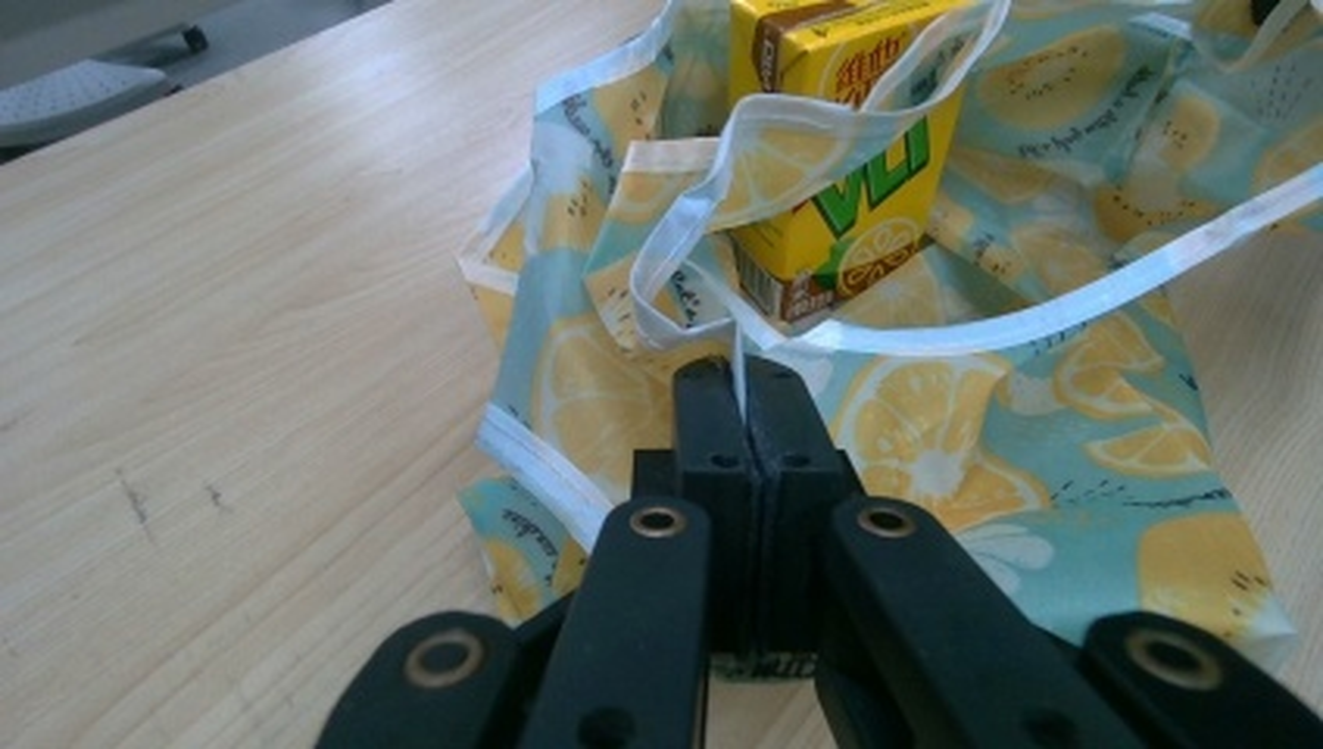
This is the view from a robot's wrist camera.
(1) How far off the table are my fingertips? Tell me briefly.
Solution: The drop is 100 mm.
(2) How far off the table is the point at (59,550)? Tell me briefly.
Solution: It's 0 mm up.
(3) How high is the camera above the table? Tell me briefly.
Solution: It's 194 mm up.
